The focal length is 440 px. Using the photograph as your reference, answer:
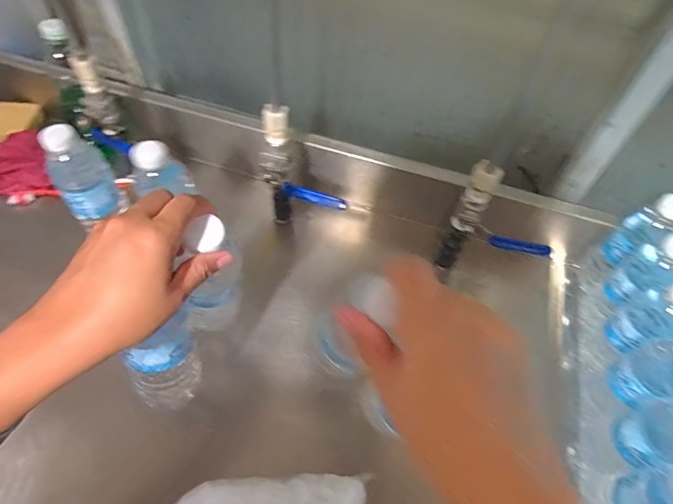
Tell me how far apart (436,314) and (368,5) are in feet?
1.606

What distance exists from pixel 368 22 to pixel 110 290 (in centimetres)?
48.2

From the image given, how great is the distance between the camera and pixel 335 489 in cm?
43.9

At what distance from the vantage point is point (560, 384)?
0.559m

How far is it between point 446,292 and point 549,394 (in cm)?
42.4

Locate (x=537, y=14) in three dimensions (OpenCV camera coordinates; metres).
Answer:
(0.273, -0.323, 0.600)

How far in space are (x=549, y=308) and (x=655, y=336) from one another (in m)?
0.142

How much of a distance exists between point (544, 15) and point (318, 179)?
1.276 feet

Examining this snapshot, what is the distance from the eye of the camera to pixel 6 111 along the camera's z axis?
776 mm

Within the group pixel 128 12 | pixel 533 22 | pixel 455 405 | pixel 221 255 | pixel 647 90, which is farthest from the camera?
pixel 128 12

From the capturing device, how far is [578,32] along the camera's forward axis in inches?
23.51

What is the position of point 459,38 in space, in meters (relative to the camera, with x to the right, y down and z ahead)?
(0.172, -0.298, 0.617)

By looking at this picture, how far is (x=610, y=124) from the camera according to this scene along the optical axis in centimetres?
51.5

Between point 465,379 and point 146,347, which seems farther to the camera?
point 146,347

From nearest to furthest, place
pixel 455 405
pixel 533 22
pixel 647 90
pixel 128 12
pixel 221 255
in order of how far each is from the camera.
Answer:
pixel 455 405 → pixel 221 255 → pixel 647 90 → pixel 533 22 → pixel 128 12

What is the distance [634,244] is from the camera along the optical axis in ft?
1.852

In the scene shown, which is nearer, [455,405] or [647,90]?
[455,405]

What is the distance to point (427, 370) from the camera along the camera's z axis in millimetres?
220

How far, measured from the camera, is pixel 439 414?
217 millimetres

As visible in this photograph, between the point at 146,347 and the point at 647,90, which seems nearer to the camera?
the point at 146,347

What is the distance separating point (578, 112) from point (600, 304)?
0.266 metres

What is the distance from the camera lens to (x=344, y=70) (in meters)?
0.612

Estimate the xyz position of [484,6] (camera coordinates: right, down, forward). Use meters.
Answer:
(0.200, -0.331, 0.598)
